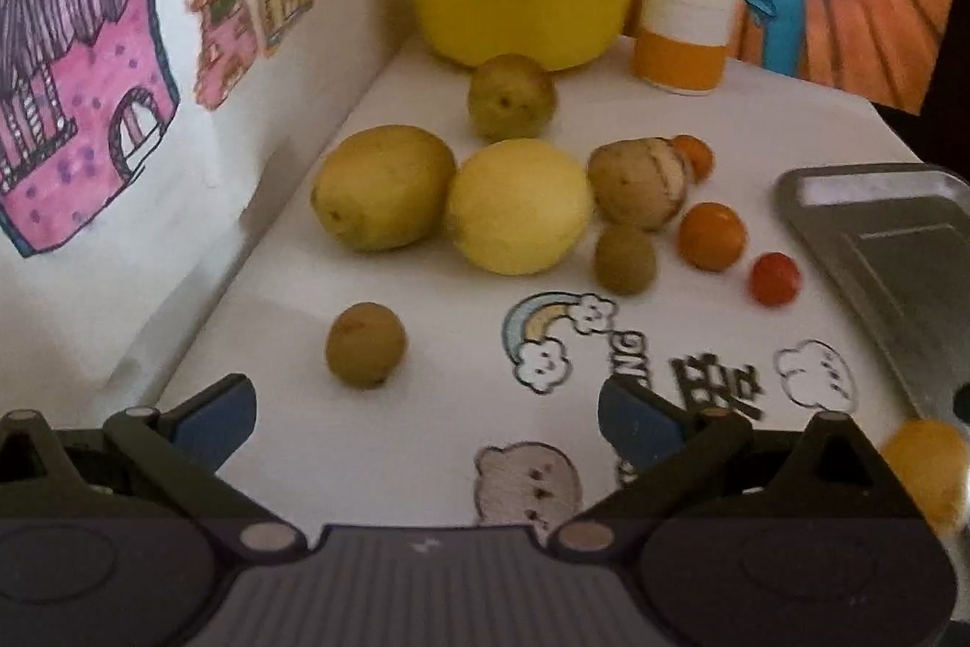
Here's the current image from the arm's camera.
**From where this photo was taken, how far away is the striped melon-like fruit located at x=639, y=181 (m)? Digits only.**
0.225

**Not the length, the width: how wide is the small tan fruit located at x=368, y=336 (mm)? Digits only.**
25

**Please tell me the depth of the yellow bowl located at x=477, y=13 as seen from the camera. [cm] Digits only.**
34.5

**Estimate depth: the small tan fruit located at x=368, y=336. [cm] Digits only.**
17.5

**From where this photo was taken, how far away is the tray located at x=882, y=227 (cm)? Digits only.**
24.3

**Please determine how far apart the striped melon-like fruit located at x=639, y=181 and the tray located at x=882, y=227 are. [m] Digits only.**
0.186

